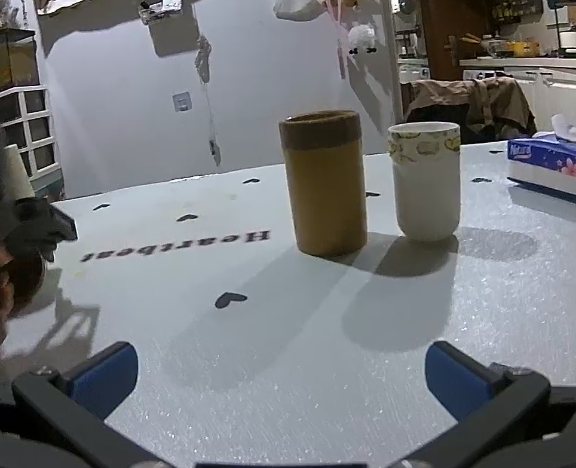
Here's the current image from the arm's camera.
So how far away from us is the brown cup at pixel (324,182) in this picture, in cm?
Looks like 37cm.
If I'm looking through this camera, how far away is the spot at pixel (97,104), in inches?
About 51in from the camera.
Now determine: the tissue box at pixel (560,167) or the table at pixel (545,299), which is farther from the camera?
The tissue box is farther.
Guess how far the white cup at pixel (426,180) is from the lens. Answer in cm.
36cm or so.
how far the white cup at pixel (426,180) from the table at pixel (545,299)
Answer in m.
Roughly 0.14m.
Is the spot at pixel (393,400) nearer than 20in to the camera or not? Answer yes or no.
Yes
